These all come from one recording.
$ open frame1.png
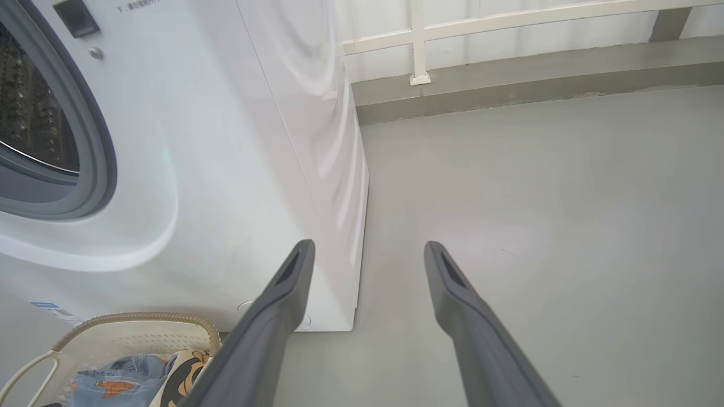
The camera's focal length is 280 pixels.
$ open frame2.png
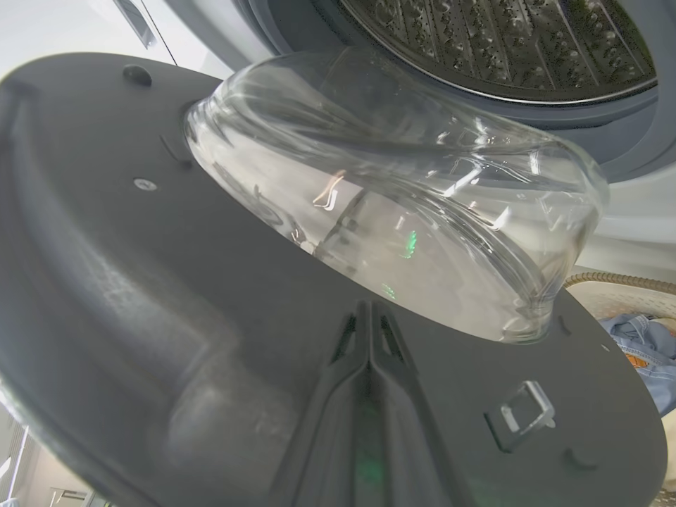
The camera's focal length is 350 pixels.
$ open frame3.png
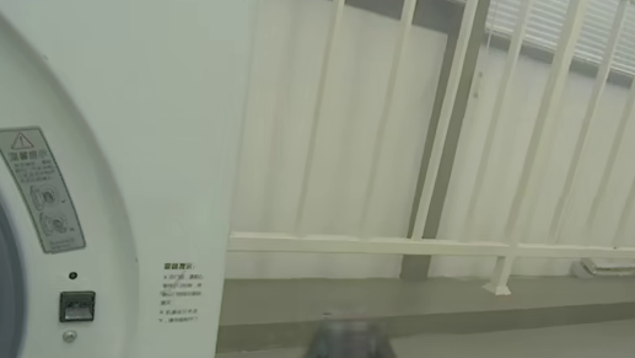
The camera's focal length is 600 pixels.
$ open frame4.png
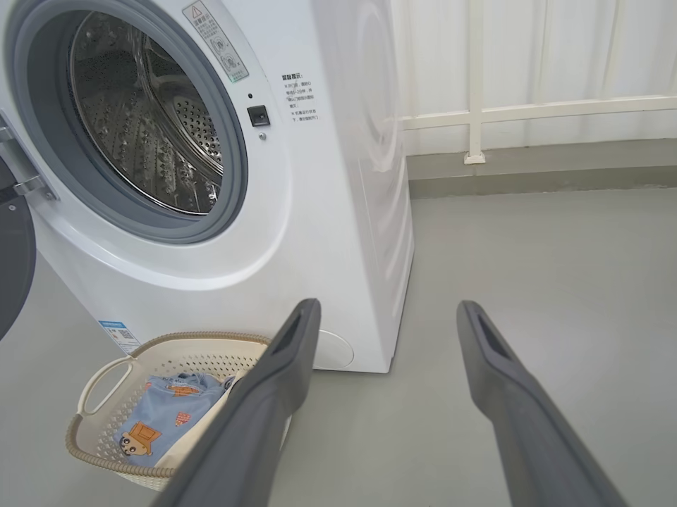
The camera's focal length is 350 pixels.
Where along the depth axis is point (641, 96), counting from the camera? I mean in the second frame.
About 258 millimeters
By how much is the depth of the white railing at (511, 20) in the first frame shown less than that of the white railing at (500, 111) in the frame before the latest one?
783 millimeters
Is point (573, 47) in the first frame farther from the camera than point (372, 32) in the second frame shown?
Yes
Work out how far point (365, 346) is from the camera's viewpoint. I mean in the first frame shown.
About 450 millimeters
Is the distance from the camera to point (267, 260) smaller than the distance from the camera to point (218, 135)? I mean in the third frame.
No
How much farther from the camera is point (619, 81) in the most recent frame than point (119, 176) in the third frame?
607 millimeters
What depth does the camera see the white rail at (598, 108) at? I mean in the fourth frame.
About 1039 millimeters
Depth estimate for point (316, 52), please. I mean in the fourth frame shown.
About 350 millimeters
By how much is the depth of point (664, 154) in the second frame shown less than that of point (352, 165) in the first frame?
304 millimeters
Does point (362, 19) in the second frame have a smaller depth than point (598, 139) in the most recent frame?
Yes
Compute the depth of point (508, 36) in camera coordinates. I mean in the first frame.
About 1029 millimeters
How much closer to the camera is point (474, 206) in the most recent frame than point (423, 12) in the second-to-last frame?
458 millimeters
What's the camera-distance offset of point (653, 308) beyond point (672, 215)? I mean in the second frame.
About 119 millimeters
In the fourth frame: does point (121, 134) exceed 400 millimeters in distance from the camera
Yes
